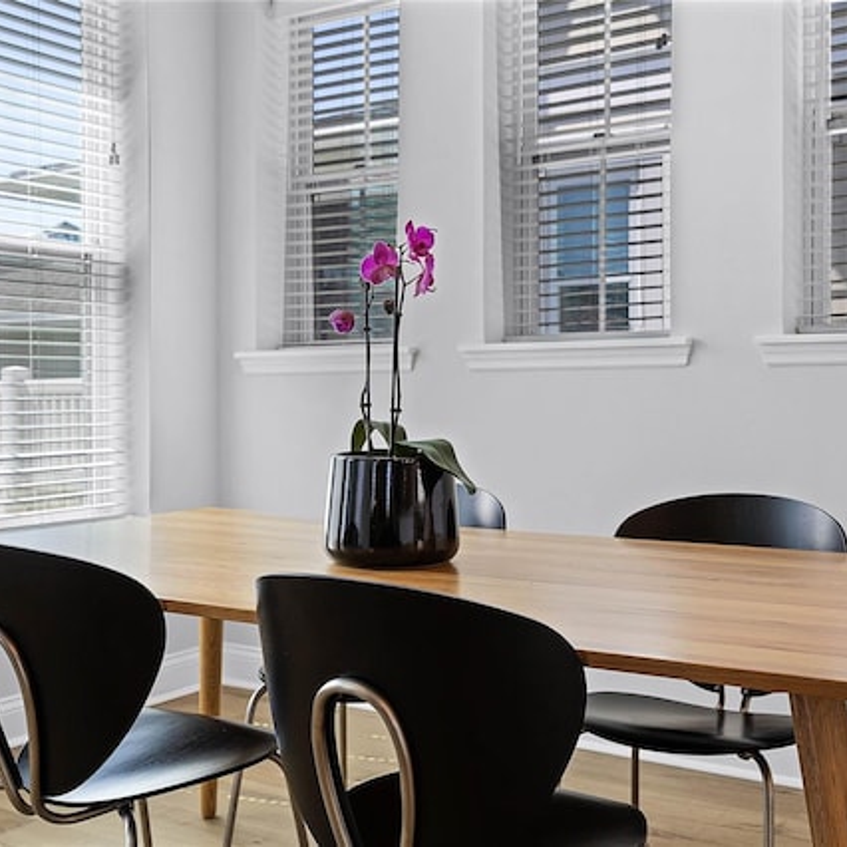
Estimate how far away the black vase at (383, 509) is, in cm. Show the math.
Edges: (324, 509), (457, 509)
Real span: about 20.7 cm
Span in the image = 457 - 324 = 133 px
Focal length: about 1190 px
Depth = focal length * real span / span in the image = 1190 * 20.7 / 133 = 185.2 cm
